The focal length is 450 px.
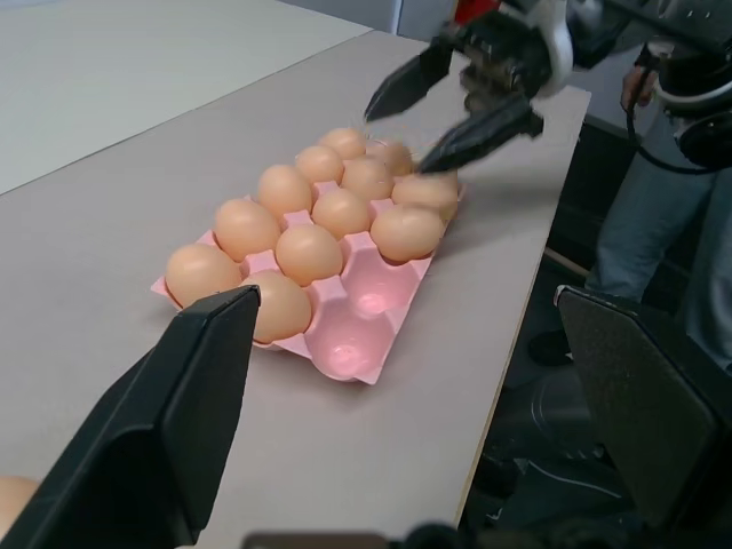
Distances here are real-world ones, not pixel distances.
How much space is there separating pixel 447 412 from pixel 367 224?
0.131m

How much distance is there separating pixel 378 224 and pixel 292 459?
0.478 feet

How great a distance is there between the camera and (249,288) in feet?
0.327

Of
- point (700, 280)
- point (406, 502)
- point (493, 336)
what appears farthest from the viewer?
point (700, 280)

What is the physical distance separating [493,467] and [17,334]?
1.842 feet

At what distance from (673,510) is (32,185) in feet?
1.344

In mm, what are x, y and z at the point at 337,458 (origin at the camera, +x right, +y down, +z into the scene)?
(-14, 86, 213)

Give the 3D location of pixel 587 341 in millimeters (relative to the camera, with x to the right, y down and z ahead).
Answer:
(45, 13, 91)

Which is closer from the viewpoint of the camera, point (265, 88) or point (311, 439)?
point (311, 439)

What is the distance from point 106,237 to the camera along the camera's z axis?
30.2 centimetres

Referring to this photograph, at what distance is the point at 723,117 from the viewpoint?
0.304 meters

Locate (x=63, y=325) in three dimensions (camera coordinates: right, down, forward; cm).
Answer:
(-16.8, 2.6, 24.5)

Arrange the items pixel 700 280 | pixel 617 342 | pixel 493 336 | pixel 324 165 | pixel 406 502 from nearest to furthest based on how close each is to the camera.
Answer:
pixel 617 342 < pixel 406 502 < pixel 493 336 < pixel 324 165 < pixel 700 280

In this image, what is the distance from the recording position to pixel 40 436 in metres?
0.203

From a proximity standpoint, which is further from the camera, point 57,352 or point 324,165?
point 324,165

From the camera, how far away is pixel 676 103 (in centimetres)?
31.4

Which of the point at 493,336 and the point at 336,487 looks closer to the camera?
the point at 336,487

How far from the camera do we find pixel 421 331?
0.281 metres

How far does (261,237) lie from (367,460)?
0.469ft

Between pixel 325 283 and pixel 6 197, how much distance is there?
0.819ft

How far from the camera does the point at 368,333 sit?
253 mm

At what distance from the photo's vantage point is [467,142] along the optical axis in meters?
0.267

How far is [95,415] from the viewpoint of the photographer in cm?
6.1
